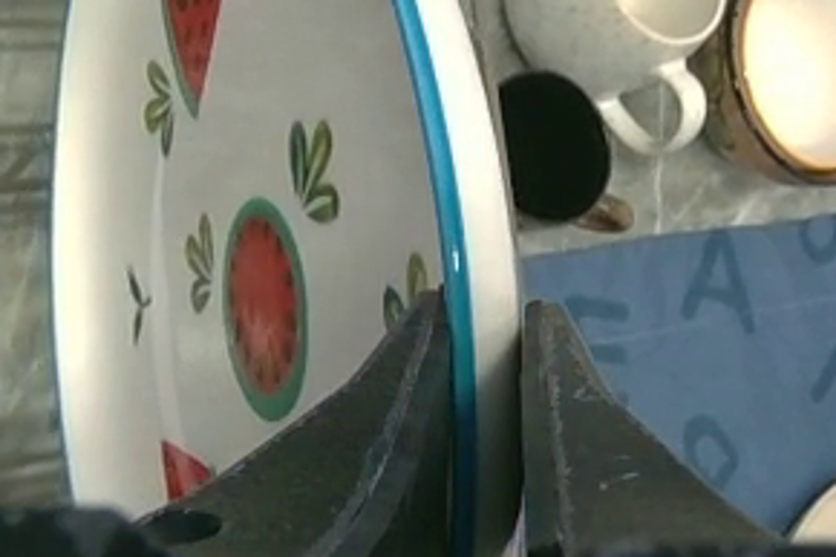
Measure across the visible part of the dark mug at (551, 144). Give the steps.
Real size ≈ 6.8 cm
Edges: (528, 73), (579, 227)
Size in the image = sqrt((579 - 528)^2 + (227 - 73)^2) = 162 px
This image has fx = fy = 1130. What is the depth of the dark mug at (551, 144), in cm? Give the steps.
Depth = focal length * real size / size in the image = 1130 * 6.8 / 162 = 47.4 cm
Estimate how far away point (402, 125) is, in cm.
18.6
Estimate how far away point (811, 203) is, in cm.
68.1
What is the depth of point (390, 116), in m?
0.188
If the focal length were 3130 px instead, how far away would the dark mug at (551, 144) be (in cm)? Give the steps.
Depth = focal length * real size / size in the image = 3130 * 6.8 / 162 = 131.4 cm
